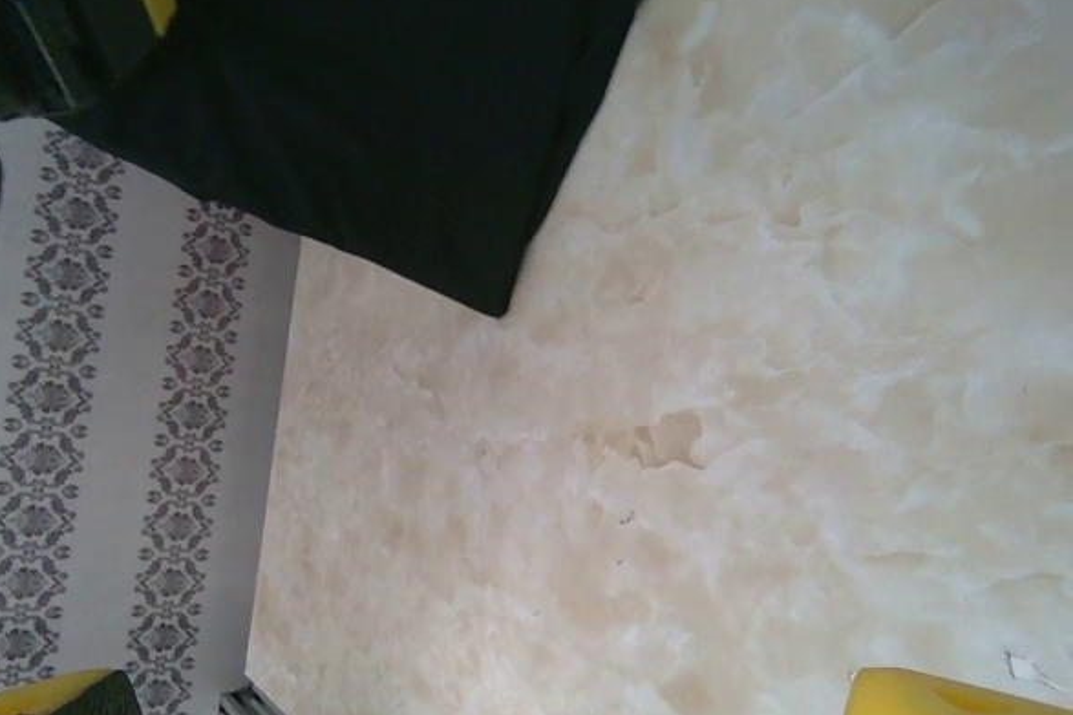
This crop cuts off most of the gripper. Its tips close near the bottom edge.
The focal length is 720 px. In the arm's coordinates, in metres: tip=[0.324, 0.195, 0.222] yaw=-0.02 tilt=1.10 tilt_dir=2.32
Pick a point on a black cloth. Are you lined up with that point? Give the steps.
Black cloth: at (287, 97)
Spot straight below the gripper: (1050, 649)
Error right in the image: about -0.244 m
Error up in the image: about 0.274 m
Image right, in the arm's axes = (cos(yaw), sin(yaw)) = (cos(-0.02), sin(-0.02)) = (1.000, -0.020)
Image up, in the arm's axes = (-sin(yaw), cos(yaw)) = (0.020, 1.000)
Move = error right * image right + error up * image up = -0.244 * (1.000, -0.020) + 0.274 * (0.020, 1.000) = (-0.239, 0.279) m
Goal = tip + move = (0.324, 0.195) + (-0.239, 0.279) = (0.085, 0.474) m
Length of the move = sqrt((-0.239)^2 + 0.279^2) = 0.367 m
Lined up (within 0.02 m)? 0.367 >= 0.02, so no
